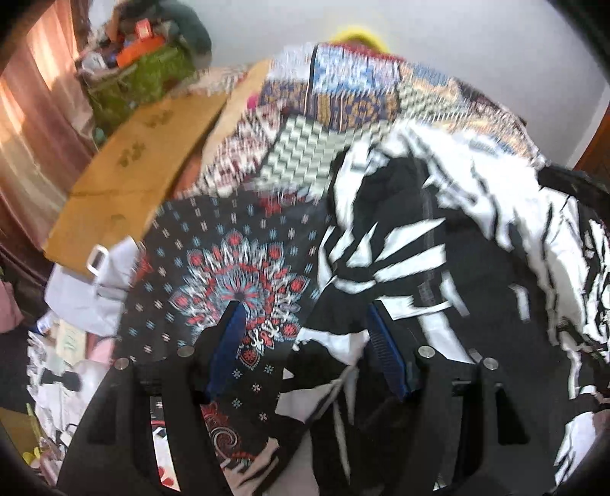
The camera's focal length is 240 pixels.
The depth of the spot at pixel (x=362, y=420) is 10.6 cm.
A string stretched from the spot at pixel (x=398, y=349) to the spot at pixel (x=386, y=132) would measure 32.1 cm.
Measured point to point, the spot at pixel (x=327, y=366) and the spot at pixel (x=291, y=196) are 16.3 cm apart.
